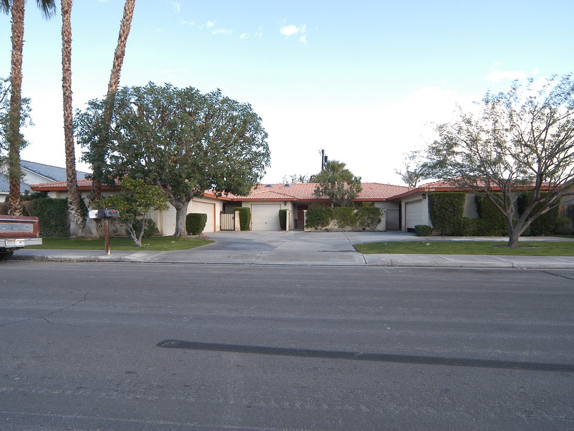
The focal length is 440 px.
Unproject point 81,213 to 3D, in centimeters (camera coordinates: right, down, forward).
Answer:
(-1010, -10, 2157)

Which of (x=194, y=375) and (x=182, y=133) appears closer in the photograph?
(x=194, y=375)

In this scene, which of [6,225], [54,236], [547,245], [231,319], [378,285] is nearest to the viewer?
[231,319]

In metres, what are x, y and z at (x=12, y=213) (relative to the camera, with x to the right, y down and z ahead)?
(-12.57, -0.10, 20.22)

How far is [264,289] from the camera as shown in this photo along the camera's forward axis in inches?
357

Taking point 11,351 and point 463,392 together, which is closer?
point 463,392

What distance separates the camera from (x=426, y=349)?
511cm

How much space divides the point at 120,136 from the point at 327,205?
60.5ft

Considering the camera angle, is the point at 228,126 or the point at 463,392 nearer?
the point at 463,392

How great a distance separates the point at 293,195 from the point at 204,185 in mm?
16845

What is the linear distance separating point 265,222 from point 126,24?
17637mm

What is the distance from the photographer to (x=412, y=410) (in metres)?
3.59

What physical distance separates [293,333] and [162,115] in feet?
50.0

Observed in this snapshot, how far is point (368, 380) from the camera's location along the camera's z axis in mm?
4220

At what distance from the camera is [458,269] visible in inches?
492

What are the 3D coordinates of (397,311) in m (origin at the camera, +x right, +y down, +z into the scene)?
(1.80, 1.56, 7.04)

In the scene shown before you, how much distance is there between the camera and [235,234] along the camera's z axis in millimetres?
28114

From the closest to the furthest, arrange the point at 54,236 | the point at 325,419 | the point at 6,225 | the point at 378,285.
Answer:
the point at 325,419 < the point at 378,285 < the point at 6,225 < the point at 54,236

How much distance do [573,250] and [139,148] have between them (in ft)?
56.7

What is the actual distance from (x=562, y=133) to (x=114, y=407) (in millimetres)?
17000

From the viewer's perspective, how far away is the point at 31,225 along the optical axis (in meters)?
14.3

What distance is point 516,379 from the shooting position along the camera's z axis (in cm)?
421

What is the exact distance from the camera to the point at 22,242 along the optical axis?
13600mm
